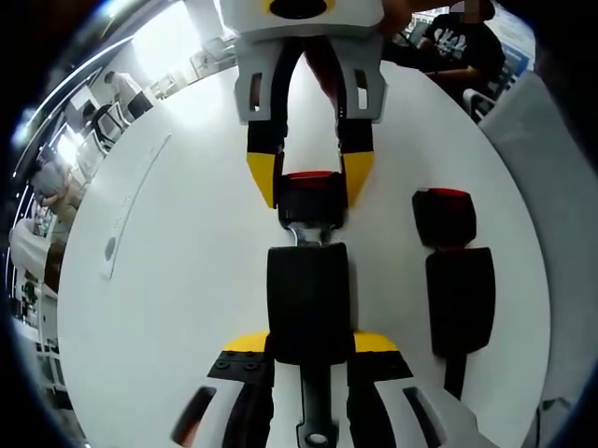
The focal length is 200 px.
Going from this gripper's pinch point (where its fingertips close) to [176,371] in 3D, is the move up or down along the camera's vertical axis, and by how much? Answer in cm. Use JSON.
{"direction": "down", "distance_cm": 6.5}

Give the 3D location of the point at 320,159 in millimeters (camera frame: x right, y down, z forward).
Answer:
(12, -80, 189)

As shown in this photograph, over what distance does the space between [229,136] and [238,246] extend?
0.171 meters

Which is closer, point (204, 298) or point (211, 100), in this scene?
point (204, 298)

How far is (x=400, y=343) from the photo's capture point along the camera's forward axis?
116 mm

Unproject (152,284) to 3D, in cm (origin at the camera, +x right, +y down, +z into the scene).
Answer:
(-16.5, 4.9, 15.9)

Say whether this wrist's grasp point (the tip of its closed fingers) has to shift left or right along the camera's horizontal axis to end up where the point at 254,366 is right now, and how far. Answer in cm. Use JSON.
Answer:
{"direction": "left", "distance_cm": 2.6}

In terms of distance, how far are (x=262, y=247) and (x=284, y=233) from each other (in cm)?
2.2

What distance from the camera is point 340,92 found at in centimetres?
10.2

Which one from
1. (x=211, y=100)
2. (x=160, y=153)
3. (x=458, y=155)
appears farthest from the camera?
(x=211, y=100)

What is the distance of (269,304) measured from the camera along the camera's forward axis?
111mm

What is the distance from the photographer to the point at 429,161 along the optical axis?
6.87 inches

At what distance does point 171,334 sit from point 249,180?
17.2 cm

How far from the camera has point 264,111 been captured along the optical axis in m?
0.111

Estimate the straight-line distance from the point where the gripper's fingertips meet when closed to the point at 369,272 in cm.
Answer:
5.8

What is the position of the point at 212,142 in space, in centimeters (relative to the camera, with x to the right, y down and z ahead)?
(-13.7, -13.6, 23.5)

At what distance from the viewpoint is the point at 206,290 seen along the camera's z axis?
14.9 cm

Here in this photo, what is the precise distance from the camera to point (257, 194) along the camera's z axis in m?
0.181

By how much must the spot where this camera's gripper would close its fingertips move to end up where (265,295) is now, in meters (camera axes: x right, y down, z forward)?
(-0.036, -0.016, 0.027)

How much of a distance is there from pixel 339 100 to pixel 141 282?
0.847 ft

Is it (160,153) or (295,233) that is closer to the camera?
(295,233)

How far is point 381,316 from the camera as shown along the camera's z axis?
126 millimetres

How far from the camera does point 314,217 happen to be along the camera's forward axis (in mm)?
144

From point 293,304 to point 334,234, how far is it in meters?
0.068

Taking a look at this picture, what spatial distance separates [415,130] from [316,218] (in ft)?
0.607

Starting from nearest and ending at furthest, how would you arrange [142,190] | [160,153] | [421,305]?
[421,305], [142,190], [160,153]

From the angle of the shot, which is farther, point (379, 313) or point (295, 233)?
point (295, 233)
